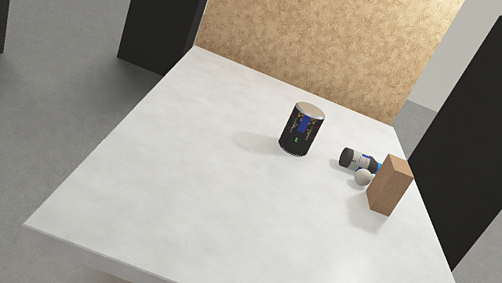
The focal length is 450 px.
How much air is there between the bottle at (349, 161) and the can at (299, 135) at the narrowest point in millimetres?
88
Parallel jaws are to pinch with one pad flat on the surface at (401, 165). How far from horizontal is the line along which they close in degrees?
90
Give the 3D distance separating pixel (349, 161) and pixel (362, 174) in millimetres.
58
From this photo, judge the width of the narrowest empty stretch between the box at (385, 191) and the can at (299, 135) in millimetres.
159
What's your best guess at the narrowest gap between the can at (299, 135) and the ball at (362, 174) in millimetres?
119
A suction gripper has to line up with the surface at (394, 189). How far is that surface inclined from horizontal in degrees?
90
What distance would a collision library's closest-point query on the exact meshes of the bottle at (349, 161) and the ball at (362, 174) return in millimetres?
20
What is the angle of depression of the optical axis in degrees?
26
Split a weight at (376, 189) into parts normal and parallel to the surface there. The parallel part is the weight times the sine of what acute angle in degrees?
90
